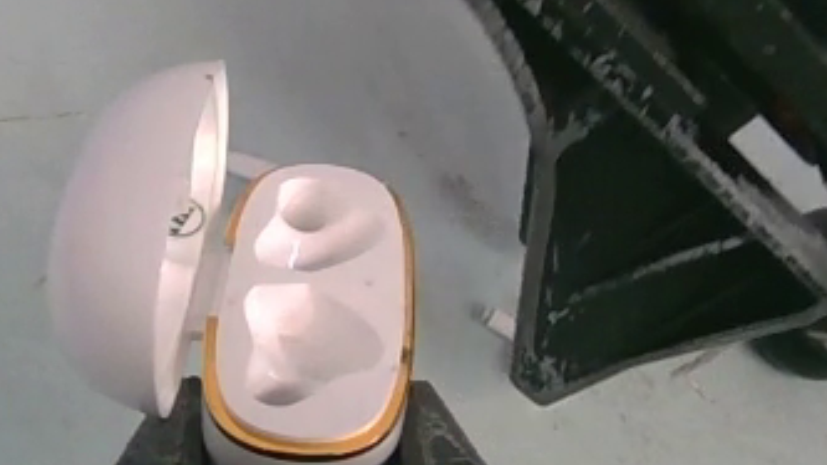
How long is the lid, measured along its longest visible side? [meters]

0.036

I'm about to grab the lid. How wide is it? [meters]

0.015

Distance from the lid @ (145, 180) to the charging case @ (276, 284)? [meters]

0.018

